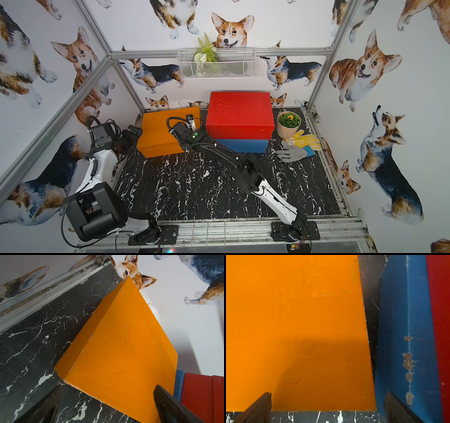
I want to know the distance between the gripper fingertips and the orange shoebox at column 252, row 311. Measure in centimeters. Number only.
11.0
